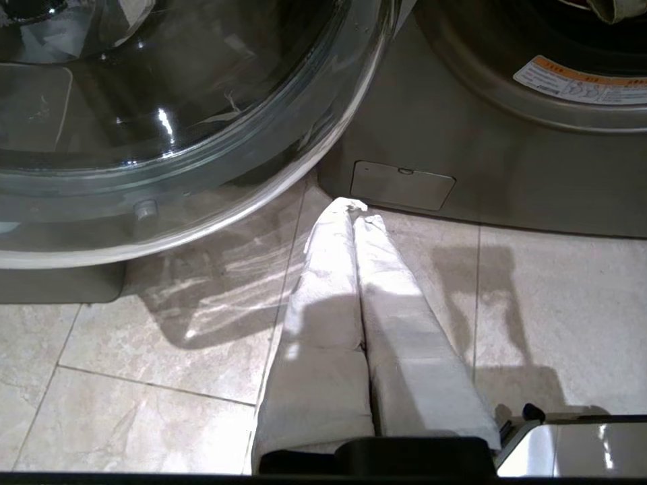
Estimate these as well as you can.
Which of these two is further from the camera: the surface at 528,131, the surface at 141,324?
The surface at 141,324 is further.

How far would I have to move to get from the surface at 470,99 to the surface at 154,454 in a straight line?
Looks like 26.2 inches.

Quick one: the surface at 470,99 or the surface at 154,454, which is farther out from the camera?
The surface at 154,454 is further.

